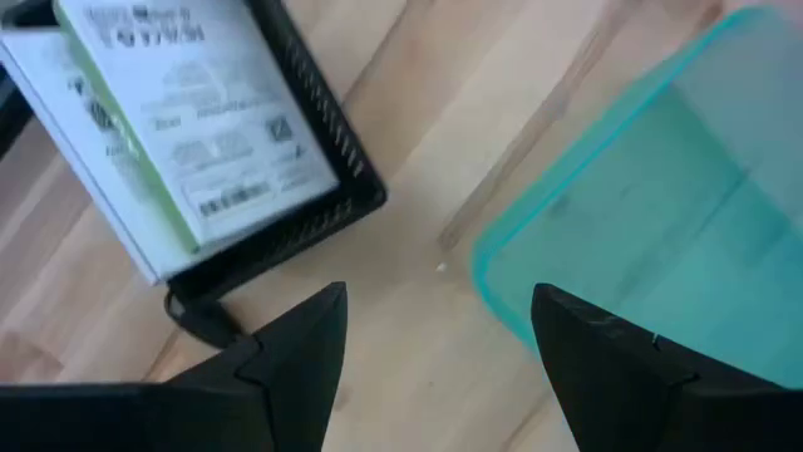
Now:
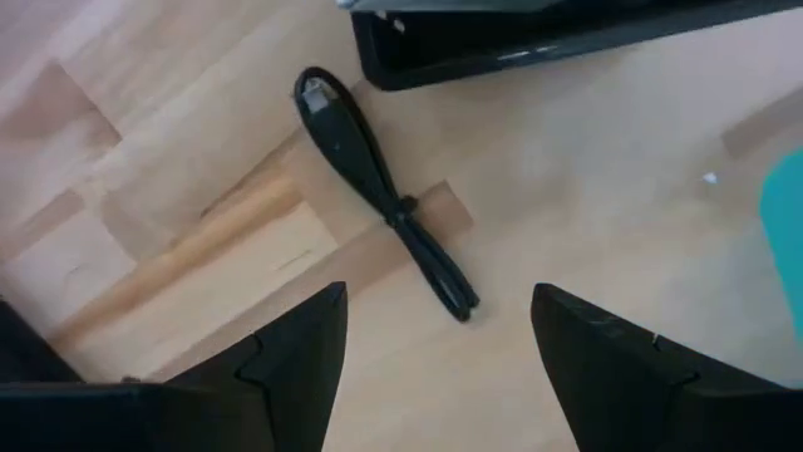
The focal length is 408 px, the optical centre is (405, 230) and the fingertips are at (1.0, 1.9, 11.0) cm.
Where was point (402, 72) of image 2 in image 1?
[212, 290]
